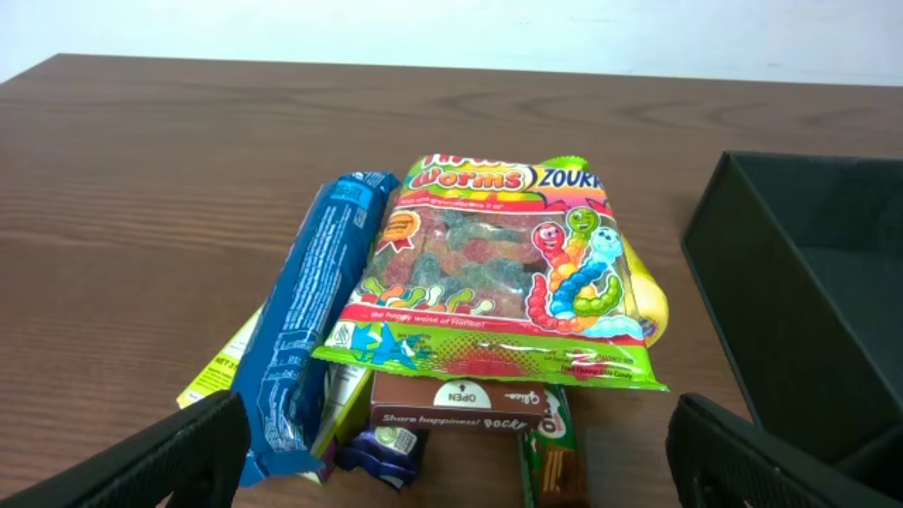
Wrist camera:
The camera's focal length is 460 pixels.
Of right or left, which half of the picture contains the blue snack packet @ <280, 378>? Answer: Left.
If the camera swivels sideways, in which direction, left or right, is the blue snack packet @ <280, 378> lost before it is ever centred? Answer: Right.
